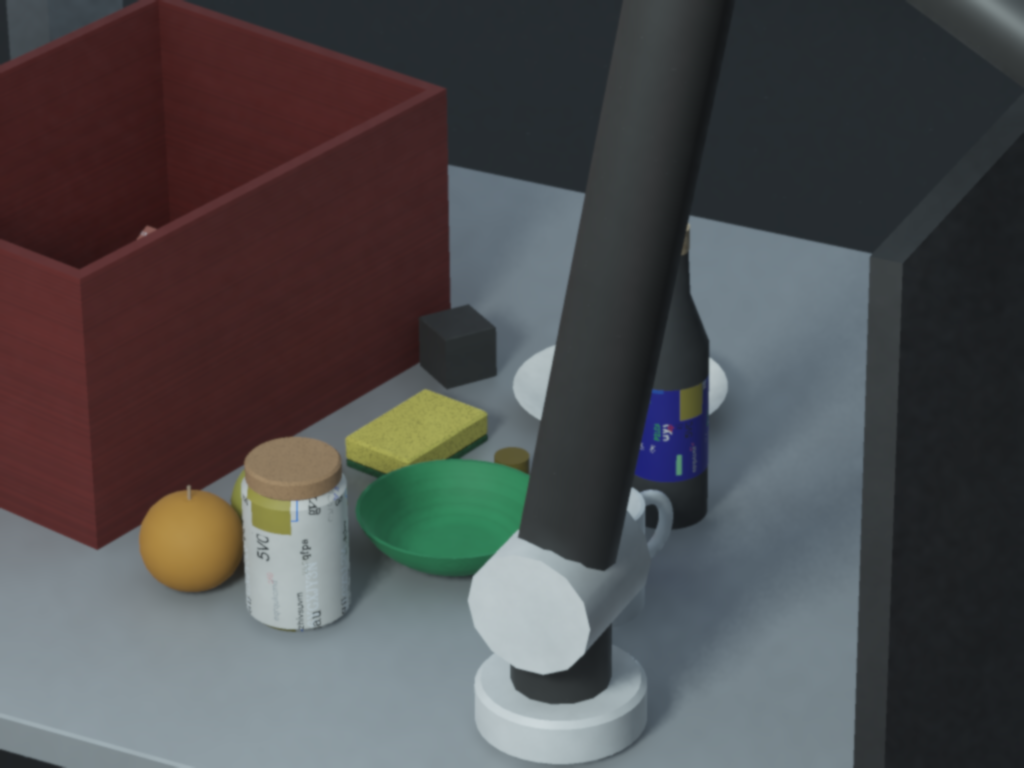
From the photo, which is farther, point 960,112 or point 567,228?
point 960,112

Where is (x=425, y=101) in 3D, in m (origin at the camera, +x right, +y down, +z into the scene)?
(-0.065, -0.214, 3.277)

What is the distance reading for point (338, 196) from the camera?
10.589 feet

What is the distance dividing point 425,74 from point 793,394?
2.082 meters

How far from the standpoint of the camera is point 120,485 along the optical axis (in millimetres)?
3126

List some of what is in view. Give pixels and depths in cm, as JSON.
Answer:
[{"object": "bowl", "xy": [443, 513], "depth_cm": 315.4}, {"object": "jar", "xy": [295, 534], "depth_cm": 298.2}]

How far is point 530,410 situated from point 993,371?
2.255 ft

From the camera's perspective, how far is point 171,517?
304.1 cm

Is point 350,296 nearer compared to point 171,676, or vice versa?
point 171,676

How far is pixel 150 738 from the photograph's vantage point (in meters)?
2.910

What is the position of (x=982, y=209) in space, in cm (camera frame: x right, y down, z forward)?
(27.7, -10.3, 254.8)

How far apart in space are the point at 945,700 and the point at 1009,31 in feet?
1.475

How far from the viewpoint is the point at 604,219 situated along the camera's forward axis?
268.6 cm

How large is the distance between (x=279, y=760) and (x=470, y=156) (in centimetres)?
231.1

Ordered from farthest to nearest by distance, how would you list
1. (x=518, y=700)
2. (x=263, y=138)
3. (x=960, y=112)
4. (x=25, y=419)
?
(x=960, y=112) > (x=263, y=138) > (x=25, y=419) > (x=518, y=700)

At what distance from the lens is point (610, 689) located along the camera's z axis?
289.3cm

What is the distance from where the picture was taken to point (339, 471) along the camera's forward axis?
2.990 metres

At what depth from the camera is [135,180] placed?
3.492 metres
